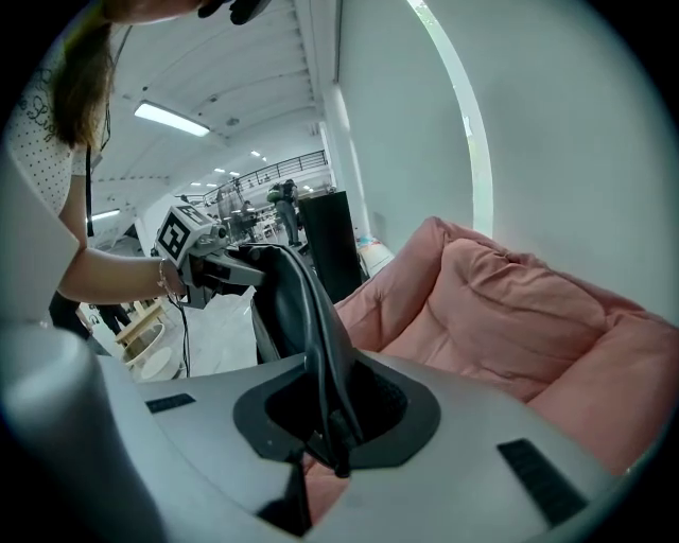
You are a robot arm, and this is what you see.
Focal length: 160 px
- the point at (335, 208) compared to the point at (485, 312), nearer: point at (485, 312)
- point-to-point distance the point at (485, 312)–the point at (335, 208) (inches): 47.4
- more remote of the point at (354, 315) and the point at (448, 254): point at (354, 315)
- spatial distance the point at (354, 315) to the point at (448, 254) (inches): 13.6
- range to the point at (394, 385) (inches): 2.6
- estimated depth of the point at (418, 328) (inches): 16.6
- the point at (418, 328) → the point at (394, 385) length (inches): 16.7
- the point at (363, 347) z distance from camera (inches): 20.3
